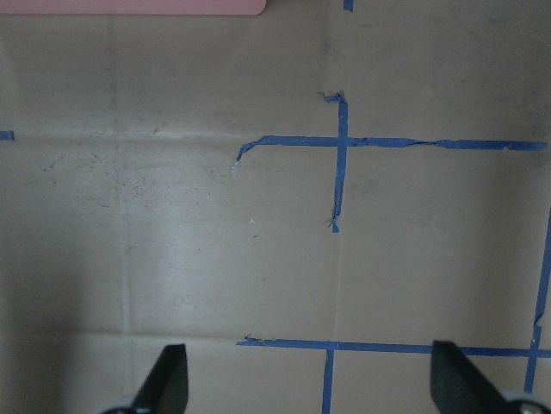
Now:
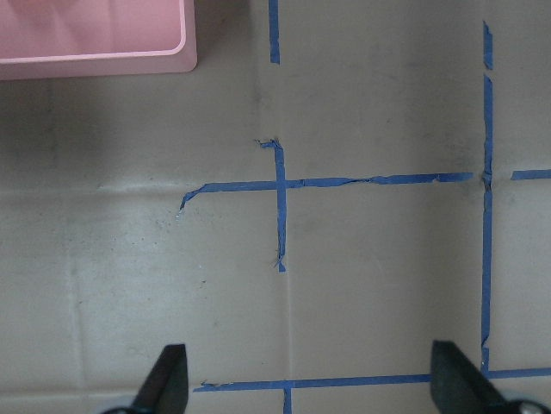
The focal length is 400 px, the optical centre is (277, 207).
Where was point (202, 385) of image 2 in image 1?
[246, 338]
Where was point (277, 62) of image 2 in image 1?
[350, 10]
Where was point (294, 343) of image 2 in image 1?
[341, 305]
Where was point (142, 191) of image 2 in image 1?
[199, 140]
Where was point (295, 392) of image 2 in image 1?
[338, 353]
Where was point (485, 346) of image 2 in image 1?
[538, 324]
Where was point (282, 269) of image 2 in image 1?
[336, 230]
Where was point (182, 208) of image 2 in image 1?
[238, 159]
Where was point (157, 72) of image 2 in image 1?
[224, 13]
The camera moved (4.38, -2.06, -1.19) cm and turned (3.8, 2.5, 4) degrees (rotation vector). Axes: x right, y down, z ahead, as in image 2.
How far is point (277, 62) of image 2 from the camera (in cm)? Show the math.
Match in image 1: (350, 10)
Lens distortion: small
Corrected for the turn = (350, 10) rotated by (-3.8, -2.5, -4) degrees = (318, 39)
Disparity in x = 318 - 277 = 41 px
Pixels from centre = 318 - 277 = 41 px
Depth = (focal length * move right - pixels from centre * move ahead) / disparity = (400 * 4.38 - 41 * (-1.19)) / 41 = (1752 - (-48.79)) / 41 = 1800.79 / 41 = 43.9 cm
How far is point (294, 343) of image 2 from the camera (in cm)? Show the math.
Match in image 1: (341, 305)
Lens distortion: small
Corrected for the turn = (341, 305) rotated by (-3.8, -2.5, -4) degrees = (332, 329)
Disparity in x = 332 - 294 = 38 px
Pixels from centre = 332 - 277 = 55 px
Depth = (focal length * move right - pixels from centre * move ahead) / disparity = (400 * 4.38 - 55 * (-1.19)) / 38 = (1752 - (-65.45)) / 38 = 1817.45 / 38 = 47.8 cm
